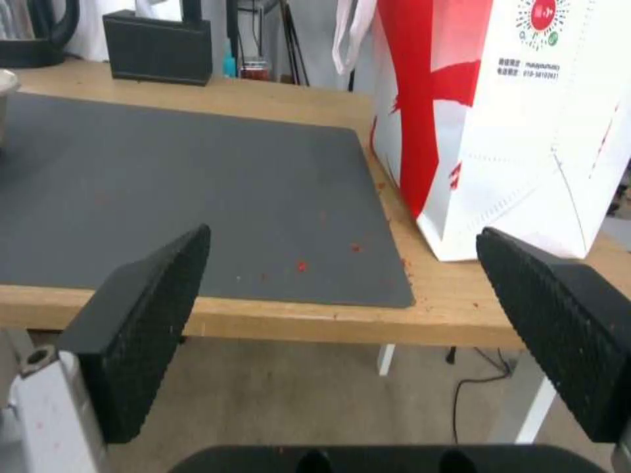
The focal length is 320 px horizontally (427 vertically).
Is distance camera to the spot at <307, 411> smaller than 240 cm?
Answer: Yes.
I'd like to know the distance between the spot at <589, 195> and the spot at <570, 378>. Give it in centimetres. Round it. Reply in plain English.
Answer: About 34 cm, straight-line.
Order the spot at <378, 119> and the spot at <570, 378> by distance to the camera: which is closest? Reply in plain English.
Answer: Looks like the spot at <570, 378>.
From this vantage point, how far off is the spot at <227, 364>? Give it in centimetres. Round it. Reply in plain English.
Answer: 126 cm.
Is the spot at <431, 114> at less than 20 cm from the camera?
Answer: No.
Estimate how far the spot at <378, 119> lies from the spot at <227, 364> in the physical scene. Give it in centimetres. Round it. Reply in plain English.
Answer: Close to 105 cm.
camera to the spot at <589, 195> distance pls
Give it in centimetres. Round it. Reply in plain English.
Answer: The spot at <589, 195> sits about 33 cm away.
